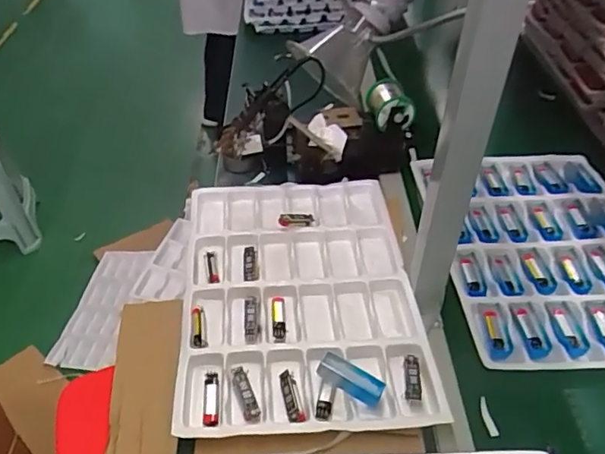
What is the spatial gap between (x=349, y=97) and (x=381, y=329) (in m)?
0.47

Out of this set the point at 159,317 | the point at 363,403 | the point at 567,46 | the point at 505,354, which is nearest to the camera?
the point at 363,403

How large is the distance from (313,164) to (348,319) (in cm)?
33.6

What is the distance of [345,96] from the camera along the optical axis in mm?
1023

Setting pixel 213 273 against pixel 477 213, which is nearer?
pixel 213 273

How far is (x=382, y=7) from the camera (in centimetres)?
97.4

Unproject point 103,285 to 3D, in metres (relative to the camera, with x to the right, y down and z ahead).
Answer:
(-0.651, 0.191, 1.757)

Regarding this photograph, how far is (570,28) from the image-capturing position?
1.22 m

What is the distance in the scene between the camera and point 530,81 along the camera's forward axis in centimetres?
135.5

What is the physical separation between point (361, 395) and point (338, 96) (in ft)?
2.00

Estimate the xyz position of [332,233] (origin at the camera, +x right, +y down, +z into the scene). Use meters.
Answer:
(0.045, 0.012, 0.858)

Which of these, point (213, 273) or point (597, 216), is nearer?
point (213, 273)

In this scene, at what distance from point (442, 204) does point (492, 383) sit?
23.9 cm

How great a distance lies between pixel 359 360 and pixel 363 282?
12.7 centimetres

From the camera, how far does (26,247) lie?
183.8 cm

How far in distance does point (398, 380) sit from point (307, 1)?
1.06 meters

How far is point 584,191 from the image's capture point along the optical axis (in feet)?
3.18

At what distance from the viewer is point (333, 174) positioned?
0.96 metres

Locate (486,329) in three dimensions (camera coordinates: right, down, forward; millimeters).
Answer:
(242, 138, 740)

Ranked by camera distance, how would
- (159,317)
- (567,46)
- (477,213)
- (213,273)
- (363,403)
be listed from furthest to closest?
1. (567,46)
2. (159,317)
3. (477,213)
4. (213,273)
5. (363,403)

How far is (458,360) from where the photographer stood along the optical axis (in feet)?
2.36

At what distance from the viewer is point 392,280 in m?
0.77

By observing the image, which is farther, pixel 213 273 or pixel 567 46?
pixel 567 46
